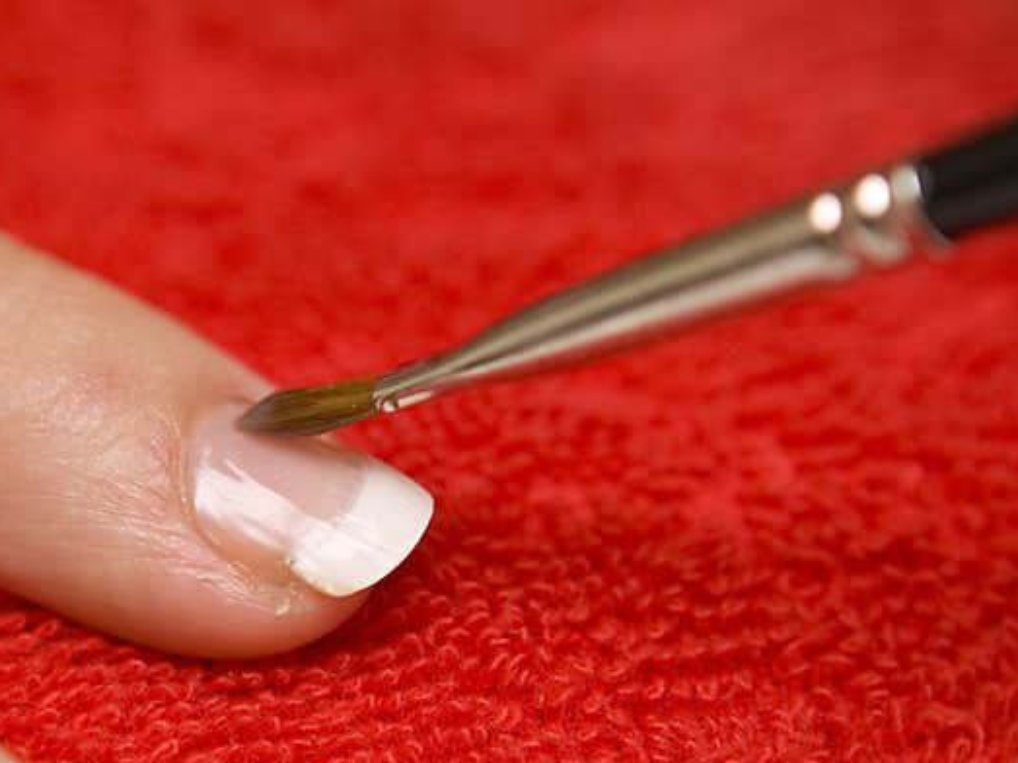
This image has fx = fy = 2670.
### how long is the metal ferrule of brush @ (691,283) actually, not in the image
0.025 m

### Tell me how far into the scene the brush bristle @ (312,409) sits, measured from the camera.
0.130 m

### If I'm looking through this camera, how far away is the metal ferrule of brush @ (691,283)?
0.116 m

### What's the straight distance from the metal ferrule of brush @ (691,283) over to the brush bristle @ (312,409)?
0.022 m

